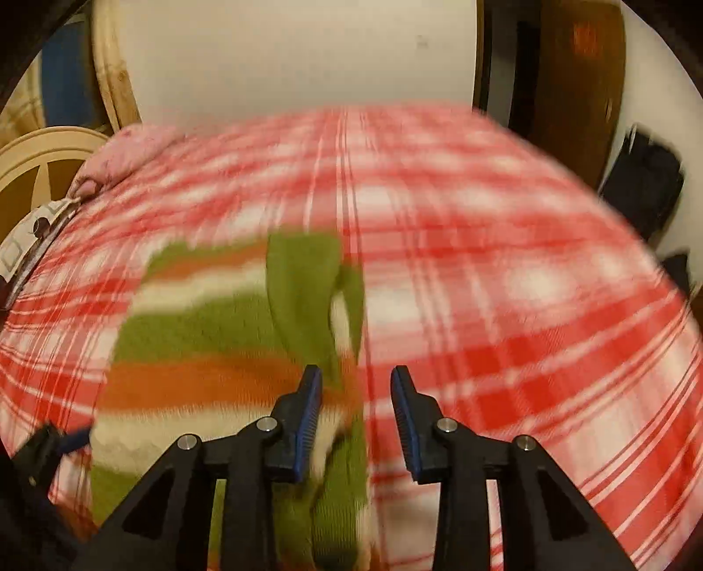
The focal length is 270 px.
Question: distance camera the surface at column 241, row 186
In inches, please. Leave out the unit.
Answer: 15.8

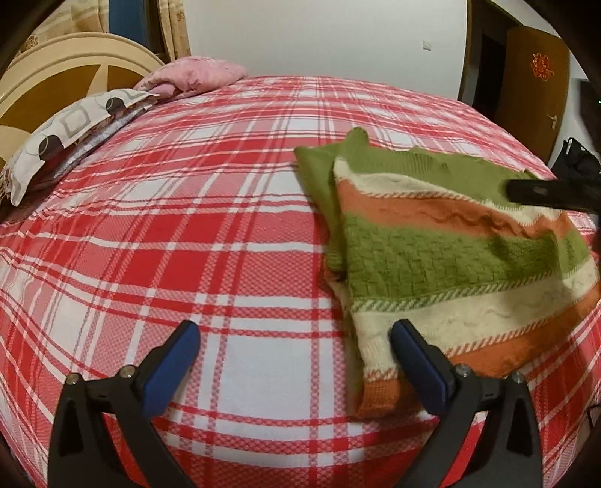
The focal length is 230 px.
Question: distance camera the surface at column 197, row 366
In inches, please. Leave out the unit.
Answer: 3.9

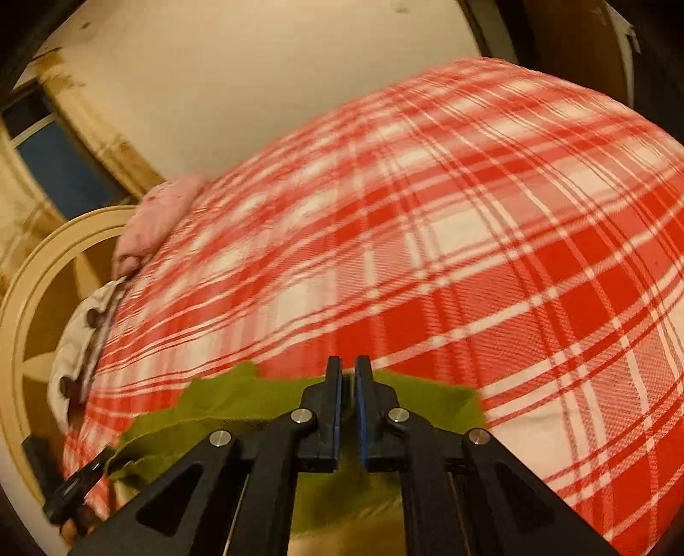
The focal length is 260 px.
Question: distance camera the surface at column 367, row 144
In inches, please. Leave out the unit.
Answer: 15.6

